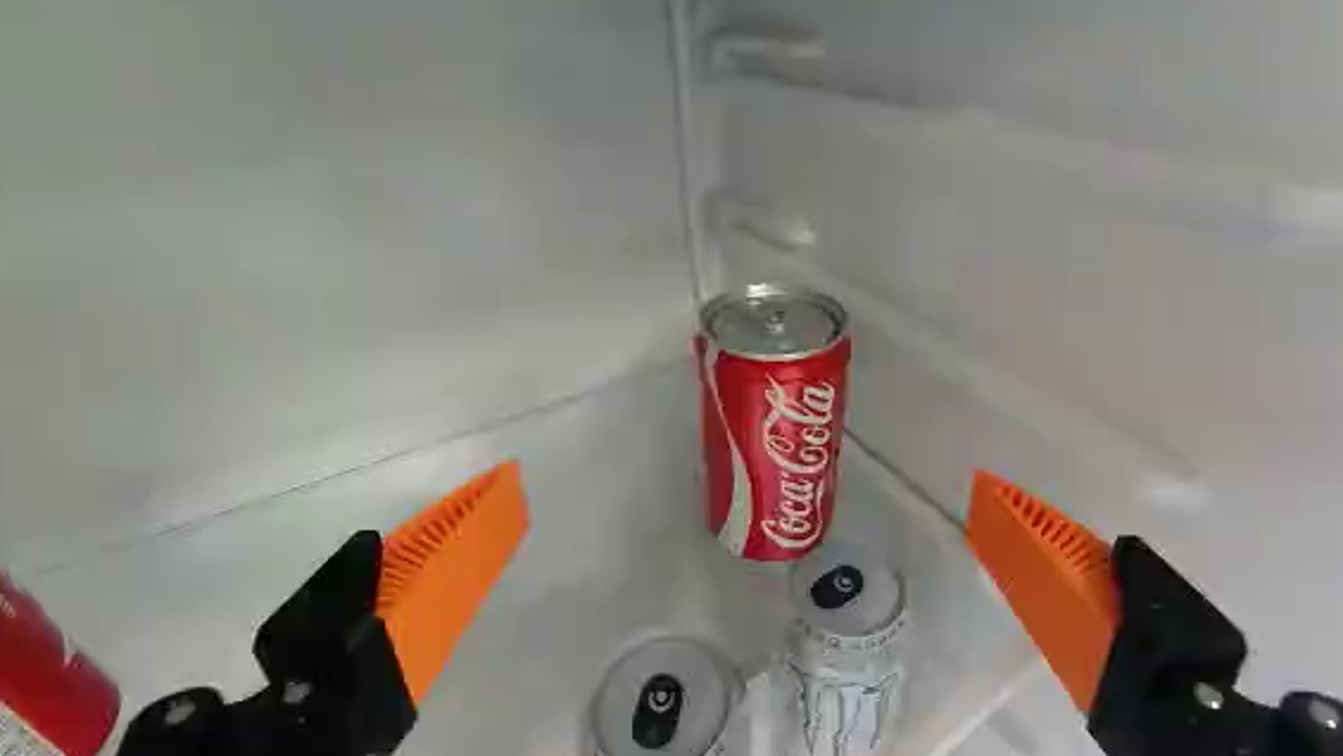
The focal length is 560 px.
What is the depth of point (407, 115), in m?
0.257
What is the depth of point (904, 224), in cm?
22.9
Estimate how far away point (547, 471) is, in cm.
35.0
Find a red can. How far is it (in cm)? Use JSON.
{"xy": [771, 343], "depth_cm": 19.0}
